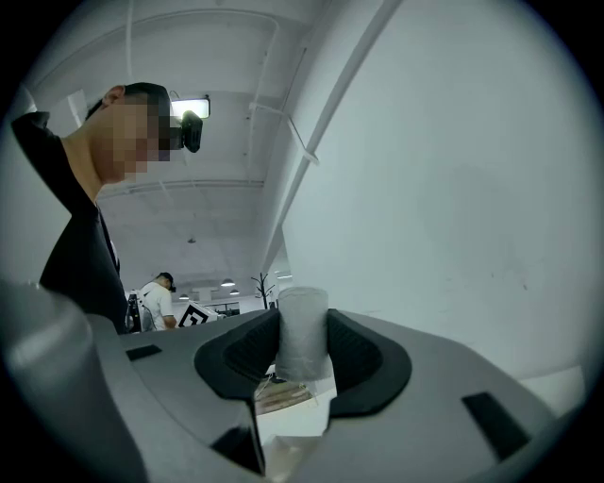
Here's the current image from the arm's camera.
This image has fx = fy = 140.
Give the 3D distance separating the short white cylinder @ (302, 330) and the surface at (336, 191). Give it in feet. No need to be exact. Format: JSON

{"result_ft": 3}

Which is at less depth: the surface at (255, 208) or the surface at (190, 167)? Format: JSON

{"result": "surface at (190, 167)"}

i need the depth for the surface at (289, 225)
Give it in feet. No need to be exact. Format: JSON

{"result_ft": 5}

